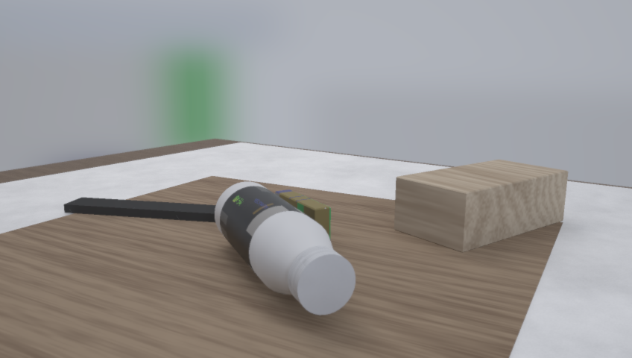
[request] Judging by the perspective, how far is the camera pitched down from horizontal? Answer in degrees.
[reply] 12 degrees
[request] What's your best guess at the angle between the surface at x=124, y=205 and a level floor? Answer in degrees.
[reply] 2 degrees
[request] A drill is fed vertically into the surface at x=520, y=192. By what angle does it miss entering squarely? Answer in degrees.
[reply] 90 degrees
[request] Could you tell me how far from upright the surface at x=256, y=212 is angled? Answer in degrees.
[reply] 57 degrees
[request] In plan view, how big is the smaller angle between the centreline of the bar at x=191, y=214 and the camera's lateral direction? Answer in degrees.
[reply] 11 degrees
